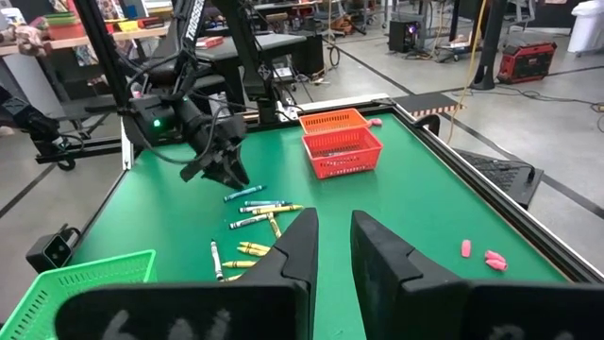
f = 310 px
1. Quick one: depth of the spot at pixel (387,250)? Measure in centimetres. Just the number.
7.4
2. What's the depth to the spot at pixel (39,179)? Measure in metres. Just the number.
2.473
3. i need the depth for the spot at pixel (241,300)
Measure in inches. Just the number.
1.4
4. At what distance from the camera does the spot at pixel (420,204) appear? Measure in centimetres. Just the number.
54.2
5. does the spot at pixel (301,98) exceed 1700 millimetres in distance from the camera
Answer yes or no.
Yes
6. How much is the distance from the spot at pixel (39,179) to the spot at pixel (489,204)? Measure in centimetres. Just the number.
317.8
